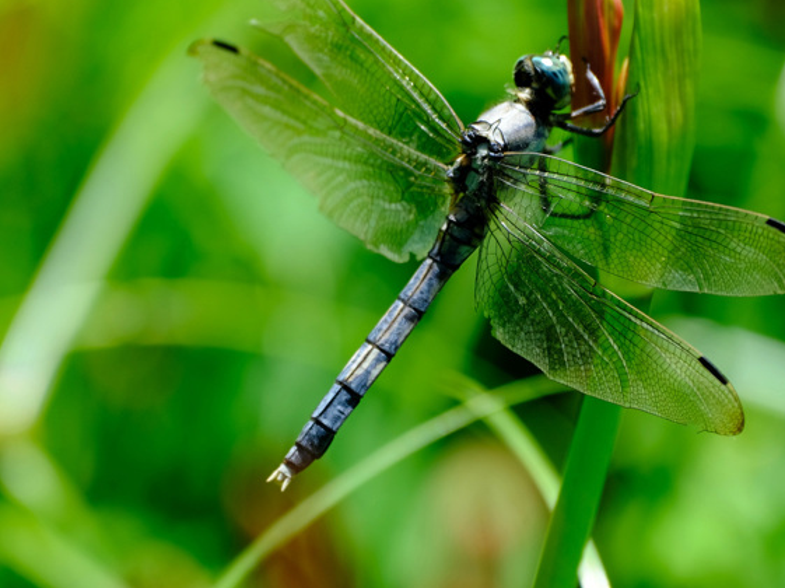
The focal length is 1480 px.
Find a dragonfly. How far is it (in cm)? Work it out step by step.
Pixel: (487, 206)
Endpoints: (199, 42), (740, 403)
Span in the image = sqrt((740 - 199)^2 + (403 - 42)^2) = 650 px
Real span: about 6.7 cm
Distance = focal length * real span / span in the image = 1480 * 6.7 / 650 = 15.3 cm
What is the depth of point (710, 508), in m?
0.200
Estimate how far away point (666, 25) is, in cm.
9.9
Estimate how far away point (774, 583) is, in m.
0.197
